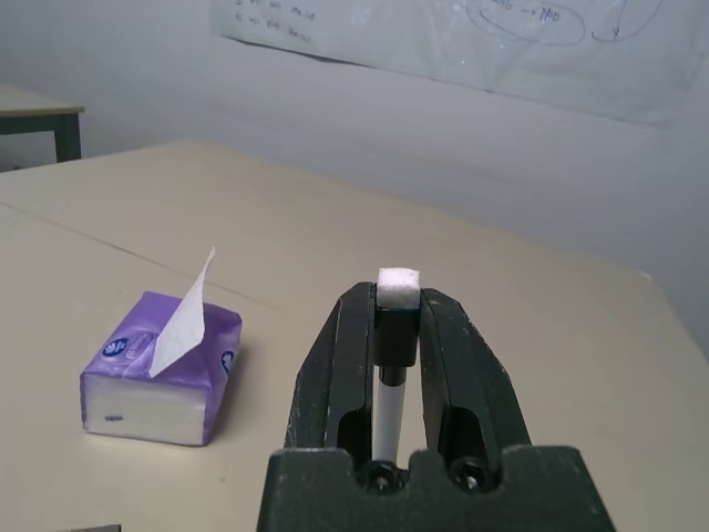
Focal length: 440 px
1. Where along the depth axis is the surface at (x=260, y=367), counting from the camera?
~44.4cm
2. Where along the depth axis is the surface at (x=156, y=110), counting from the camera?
~171.5cm
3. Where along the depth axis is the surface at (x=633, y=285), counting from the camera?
~88.7cm
